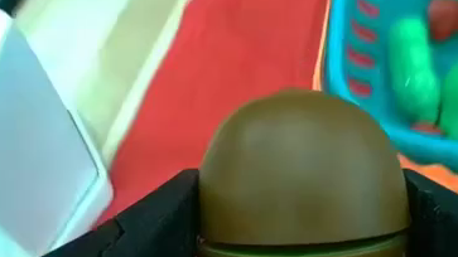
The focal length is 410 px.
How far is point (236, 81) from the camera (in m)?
0.306
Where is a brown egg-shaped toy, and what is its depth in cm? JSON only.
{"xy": [304, 202], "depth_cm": 8.0}
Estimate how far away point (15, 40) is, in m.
0.171
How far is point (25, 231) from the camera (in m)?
0.212
